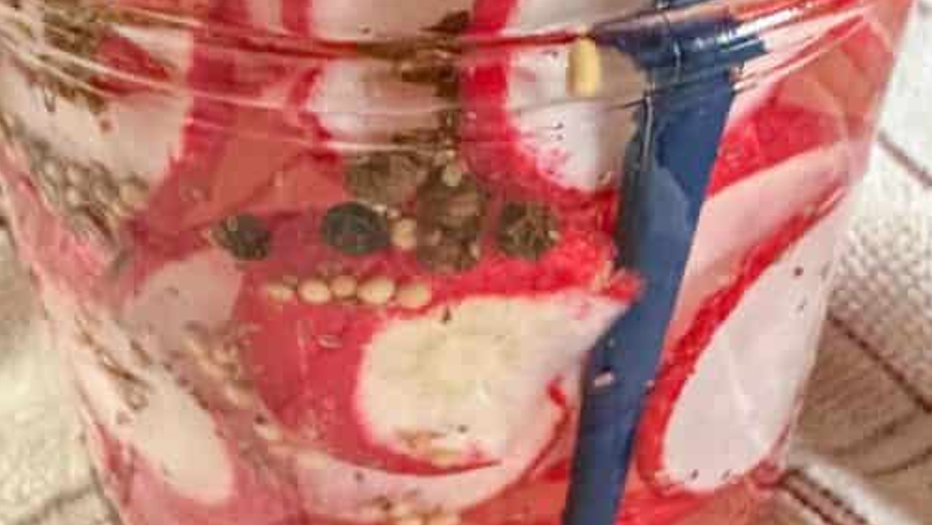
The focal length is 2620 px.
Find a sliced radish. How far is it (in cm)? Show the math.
Pixel: (419, 345)
Opposite edges: (248, 360), (620, 309)
Apparent size = √((620 - 248)² + (360 - 309)²) = 375 px
Real size ≈ 2.9 cm
Distance = focal length · real size / apparent size = 2620 · 2.9 / 375 = 20.3 cm
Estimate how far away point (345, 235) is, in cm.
19.5
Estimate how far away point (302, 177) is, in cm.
19.5
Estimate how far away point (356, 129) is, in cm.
19.0
